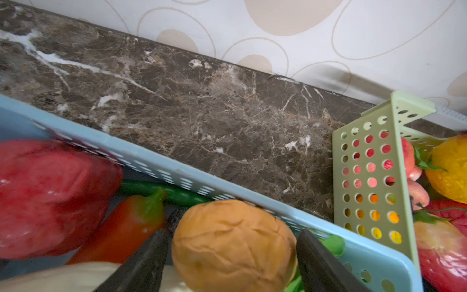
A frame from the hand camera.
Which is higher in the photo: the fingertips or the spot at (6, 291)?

the fingertips

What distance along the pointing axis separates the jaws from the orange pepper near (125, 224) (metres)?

roughly 0.018 m

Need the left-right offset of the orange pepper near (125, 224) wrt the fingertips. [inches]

2.9 in to the left

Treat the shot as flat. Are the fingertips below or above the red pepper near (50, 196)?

below

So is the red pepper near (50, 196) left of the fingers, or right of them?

left

